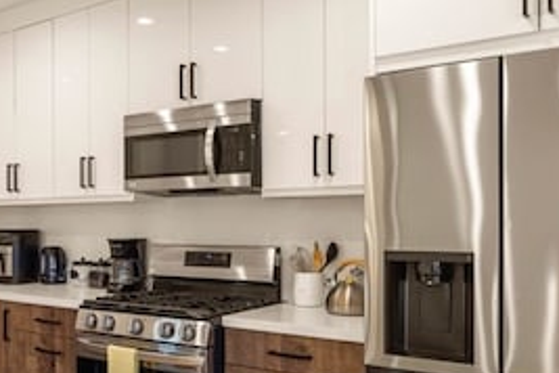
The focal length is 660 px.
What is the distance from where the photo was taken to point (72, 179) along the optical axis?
3.56 m

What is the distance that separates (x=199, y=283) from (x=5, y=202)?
1.40 m

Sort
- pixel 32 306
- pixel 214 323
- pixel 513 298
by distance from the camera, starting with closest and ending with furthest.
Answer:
pixel 513 298 < pixel 214 323 < pixel 32 306

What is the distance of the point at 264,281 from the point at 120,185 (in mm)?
915

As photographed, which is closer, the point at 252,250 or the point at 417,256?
the point at 417,256

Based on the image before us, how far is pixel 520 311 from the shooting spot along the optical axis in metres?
1.95

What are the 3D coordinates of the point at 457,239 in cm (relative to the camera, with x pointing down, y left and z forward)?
(16, -50, 204)

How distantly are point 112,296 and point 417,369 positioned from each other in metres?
1.62

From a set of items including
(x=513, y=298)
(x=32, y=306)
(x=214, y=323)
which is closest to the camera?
(x=513, y=298)

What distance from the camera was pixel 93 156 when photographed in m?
3.49

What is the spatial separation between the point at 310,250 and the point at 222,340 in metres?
0.73

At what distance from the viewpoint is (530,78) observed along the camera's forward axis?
78.1 inches

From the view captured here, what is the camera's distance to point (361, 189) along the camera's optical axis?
110 inches

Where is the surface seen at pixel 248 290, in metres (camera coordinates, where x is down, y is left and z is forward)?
(0.52, 0.17, 3.25)

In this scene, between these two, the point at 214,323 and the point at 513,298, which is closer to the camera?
the point at 513,298

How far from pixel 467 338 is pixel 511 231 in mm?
333

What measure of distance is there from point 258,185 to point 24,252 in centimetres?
177

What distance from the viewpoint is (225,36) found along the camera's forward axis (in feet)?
10.2

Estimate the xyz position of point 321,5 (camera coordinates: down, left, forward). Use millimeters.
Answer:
(-745, -149, 2904)

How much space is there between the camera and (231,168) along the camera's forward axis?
9.75 feet

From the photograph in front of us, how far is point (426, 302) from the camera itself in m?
2.11

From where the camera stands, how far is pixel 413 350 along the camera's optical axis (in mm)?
2096

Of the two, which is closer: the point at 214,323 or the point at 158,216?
the point at 214,323
